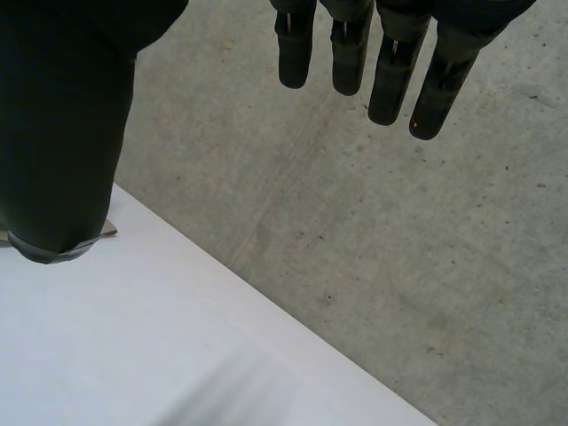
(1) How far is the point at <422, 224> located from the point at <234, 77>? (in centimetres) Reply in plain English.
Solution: From the point at <422, 224> to the point at <234, 77> it is 48.4cm.
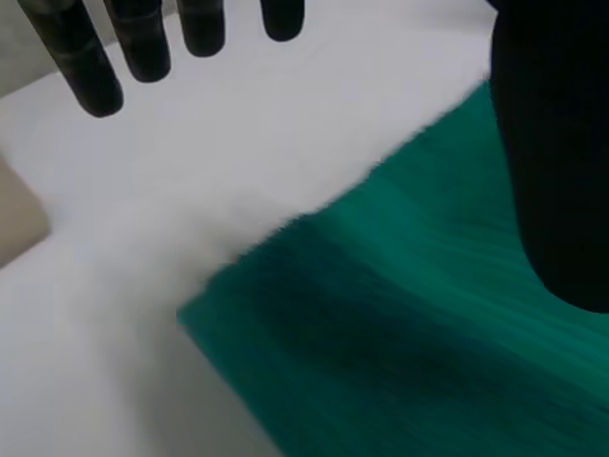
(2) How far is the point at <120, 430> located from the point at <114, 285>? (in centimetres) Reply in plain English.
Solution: From the point at <120, 430> to the point at <114, 285> it is 8.3cm.
